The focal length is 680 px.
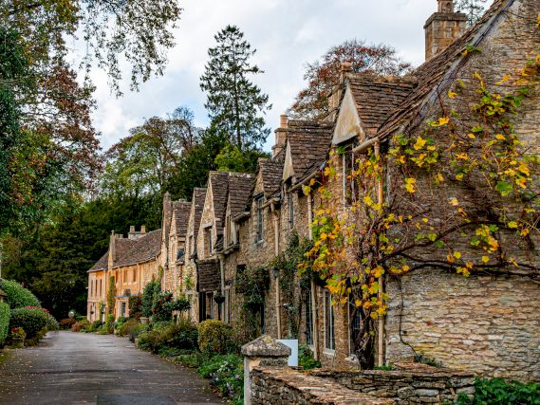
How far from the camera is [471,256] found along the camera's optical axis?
47.5 feet

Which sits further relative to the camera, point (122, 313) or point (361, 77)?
point (122, 313)

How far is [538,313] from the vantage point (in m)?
14.5

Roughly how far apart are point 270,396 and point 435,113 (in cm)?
720

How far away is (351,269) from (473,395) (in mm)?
4297

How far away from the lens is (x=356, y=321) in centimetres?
1643

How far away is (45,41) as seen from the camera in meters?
16.2

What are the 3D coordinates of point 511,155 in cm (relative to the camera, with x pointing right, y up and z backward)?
(514, 101, -1464)

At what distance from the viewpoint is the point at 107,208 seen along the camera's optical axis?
75231 mm

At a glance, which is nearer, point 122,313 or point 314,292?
point 314,292

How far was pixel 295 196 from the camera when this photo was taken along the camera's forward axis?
21.4 m

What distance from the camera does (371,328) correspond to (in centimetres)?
1491

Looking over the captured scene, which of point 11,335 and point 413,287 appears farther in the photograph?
point 11,335

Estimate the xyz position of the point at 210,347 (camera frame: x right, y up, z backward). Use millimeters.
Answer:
(-2366, -5744, -27021)

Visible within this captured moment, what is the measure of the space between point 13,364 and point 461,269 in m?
18.7

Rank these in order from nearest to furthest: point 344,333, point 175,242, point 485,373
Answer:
1. point 485,373
2. point 344,333
3. point 175,242

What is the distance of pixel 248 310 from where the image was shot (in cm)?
2632

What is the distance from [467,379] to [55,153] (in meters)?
13.6

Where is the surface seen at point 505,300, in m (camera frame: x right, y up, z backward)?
(4.96, -2.06, -14.47)

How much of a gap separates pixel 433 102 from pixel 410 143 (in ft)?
3.75

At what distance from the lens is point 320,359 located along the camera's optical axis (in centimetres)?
1871

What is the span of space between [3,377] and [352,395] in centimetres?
1644

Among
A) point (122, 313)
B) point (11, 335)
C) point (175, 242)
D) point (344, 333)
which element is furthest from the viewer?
point (122, 313)
